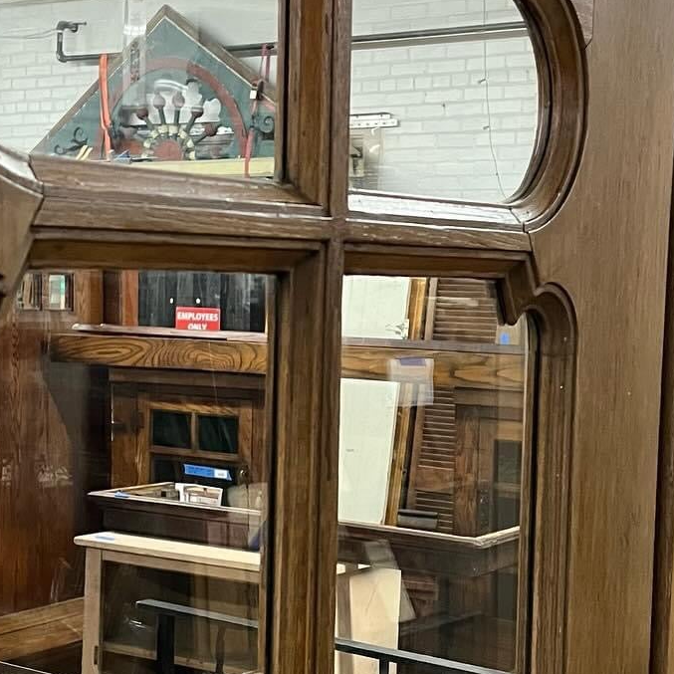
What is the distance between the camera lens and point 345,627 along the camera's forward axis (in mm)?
610

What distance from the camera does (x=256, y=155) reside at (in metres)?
0.54

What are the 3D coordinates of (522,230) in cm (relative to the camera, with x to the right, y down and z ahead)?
(9, -5, 68)

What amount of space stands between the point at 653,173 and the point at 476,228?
0.63ft

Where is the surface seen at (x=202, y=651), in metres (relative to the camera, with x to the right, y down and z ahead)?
(-0.06, 0.13, 0.55)

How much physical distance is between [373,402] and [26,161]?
23cm

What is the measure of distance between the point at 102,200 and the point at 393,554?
0.87 ft

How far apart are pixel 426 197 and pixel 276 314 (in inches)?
4.2

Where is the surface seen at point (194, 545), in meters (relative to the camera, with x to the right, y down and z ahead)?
(-0.06, 0.09, 0.55)

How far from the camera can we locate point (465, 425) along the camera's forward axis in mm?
700

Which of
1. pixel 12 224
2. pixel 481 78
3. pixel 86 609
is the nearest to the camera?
pixel 12 224

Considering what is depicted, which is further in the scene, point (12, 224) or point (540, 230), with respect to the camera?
point (540, 230)

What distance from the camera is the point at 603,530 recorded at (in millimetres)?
768

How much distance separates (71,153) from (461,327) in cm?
28

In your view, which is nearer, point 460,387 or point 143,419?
point 143,419

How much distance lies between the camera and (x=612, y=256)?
0.76 meters

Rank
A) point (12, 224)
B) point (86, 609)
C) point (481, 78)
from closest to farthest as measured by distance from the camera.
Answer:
point (12, 224), point (86, 609), point (481, 78)

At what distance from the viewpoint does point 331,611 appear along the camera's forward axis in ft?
1.91

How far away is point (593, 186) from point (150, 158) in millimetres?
319

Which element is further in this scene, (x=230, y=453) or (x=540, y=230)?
(x=540, y=230)

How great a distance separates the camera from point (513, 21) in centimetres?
68

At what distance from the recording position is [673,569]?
831 millimetres

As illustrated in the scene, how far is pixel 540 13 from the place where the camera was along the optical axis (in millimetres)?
689
